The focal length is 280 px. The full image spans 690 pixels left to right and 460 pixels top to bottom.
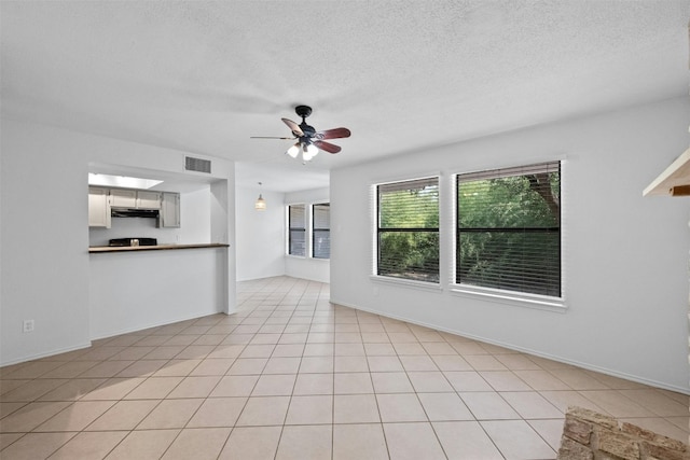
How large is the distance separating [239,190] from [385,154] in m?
4.69

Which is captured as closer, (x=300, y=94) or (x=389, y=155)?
(x=300, y=94)

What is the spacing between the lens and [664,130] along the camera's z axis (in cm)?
241

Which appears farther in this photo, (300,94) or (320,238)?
(320,238)

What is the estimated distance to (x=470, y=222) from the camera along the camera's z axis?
3633 mm

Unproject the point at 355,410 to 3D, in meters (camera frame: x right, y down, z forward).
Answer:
(0.08, 1.38, 2.13)

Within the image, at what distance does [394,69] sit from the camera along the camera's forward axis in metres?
2.00

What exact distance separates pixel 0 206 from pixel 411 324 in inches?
193

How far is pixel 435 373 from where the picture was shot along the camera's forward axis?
2.69 meters

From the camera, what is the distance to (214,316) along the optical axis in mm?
4512

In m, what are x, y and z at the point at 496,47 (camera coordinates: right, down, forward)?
(0.96, -1.15, 1.77)

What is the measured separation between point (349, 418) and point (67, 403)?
2253 mm

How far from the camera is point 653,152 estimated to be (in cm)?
245

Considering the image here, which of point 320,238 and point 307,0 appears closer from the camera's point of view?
point 307,0

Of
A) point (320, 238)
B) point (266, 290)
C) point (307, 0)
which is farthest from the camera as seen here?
point (320, 238)

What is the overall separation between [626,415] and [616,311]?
3.06 feet

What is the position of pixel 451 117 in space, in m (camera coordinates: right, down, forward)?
(1.09, -1.15, 2.86)

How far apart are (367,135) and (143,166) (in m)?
2.96

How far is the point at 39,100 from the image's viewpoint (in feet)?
8.11

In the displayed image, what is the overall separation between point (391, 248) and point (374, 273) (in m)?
0.52

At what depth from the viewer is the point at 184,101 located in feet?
8.16

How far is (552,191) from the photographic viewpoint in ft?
9.98

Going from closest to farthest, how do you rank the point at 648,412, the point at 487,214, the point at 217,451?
the point at 217,451 < the point at 648,412 < the point at 487,214
